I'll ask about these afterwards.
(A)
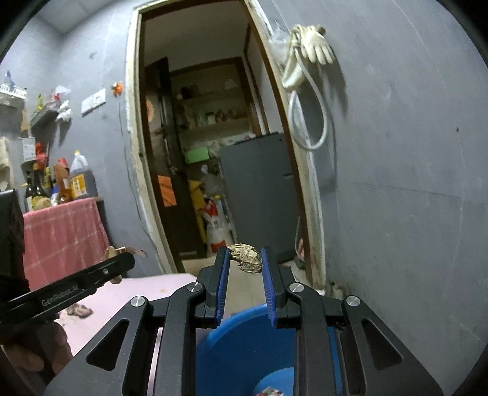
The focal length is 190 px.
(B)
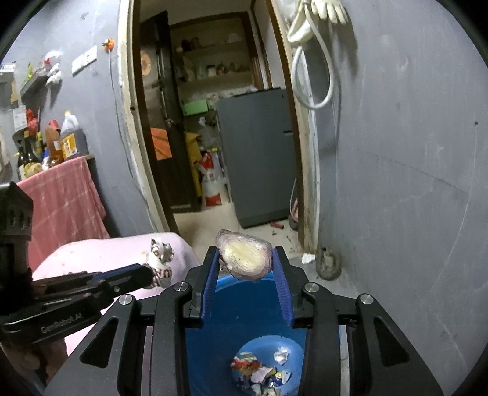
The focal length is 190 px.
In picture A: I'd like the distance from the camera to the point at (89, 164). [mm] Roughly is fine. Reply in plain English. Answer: The point at (89, 164) lies at roughly 677 millimetres from the camera.
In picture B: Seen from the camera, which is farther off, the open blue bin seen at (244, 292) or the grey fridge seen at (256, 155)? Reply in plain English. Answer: Comparing the open blue bin seen at (244, 292) with the grey fridge seen at (256, 155), the object at greater depth is the grey fridge.
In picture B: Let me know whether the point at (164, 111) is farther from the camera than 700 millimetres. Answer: yes
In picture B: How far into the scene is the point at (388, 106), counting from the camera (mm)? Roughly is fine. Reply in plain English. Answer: The point at (388, 106) is at a depth of 342 millimetres.
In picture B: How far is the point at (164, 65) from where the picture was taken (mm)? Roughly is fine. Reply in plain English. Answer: The distance between the lens and the point at (164, 65) is 1175 millimetres.
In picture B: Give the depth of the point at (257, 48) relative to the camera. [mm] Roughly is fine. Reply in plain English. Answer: The range from the camera to the point at (257, 48) is 1433 millimetres.
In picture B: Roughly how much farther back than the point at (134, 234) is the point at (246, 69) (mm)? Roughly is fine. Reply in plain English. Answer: The range offset of the point at (246, 69) beyond the point at (134, 234) is 804 millimetres.
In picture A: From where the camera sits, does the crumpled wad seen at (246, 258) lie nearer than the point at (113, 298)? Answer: yes
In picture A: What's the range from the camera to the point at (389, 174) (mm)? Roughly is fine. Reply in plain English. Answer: The picture puts the point at (389, 174) at a depth of 424 millimetres.
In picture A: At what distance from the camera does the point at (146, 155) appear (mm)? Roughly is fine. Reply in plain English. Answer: The range from the camera to the point at (146, 155) is 769 millimetres.
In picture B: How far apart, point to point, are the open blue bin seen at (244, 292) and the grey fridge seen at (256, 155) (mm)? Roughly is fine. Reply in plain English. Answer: The straight-line distance between the open blue bin seen at (244, 292) and the grey fridge seen at (256, 155) is 871 millimetres.
